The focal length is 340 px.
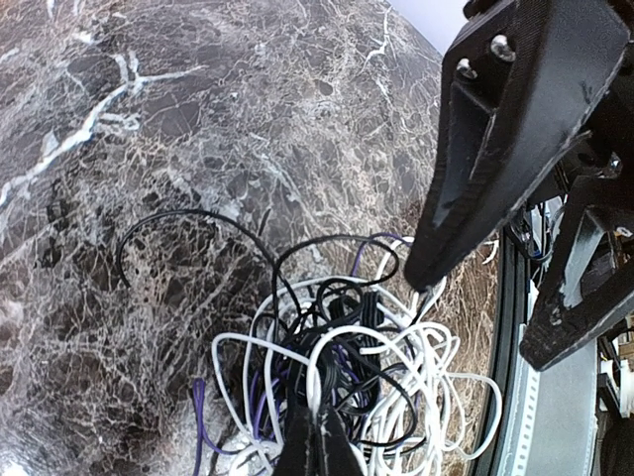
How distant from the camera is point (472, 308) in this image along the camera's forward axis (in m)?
0.259

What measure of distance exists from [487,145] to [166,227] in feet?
0.428

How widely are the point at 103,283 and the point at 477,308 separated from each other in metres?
0.274

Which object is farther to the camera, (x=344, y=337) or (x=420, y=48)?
(x=420, y=48)

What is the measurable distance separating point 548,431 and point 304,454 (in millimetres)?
412

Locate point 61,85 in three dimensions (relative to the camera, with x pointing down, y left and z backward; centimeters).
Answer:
(-7.8, 12.5, -12.9)

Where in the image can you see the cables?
[347,377]

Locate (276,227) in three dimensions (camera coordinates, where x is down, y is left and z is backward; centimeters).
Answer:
(-0.6, 1.7, -17.7)

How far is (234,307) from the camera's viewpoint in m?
0.151

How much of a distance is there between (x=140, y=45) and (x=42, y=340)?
0.541 feet

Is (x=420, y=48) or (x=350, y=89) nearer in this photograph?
(x=350, y=89)

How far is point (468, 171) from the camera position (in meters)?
0.087

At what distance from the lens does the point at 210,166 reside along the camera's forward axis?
0.543 ft

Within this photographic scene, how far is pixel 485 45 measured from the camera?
7.2 cm

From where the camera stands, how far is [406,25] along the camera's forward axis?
15.37 inches

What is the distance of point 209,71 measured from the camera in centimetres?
18.3

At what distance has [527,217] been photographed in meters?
0.381

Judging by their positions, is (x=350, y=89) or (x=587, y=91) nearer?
(x=587, y=91)
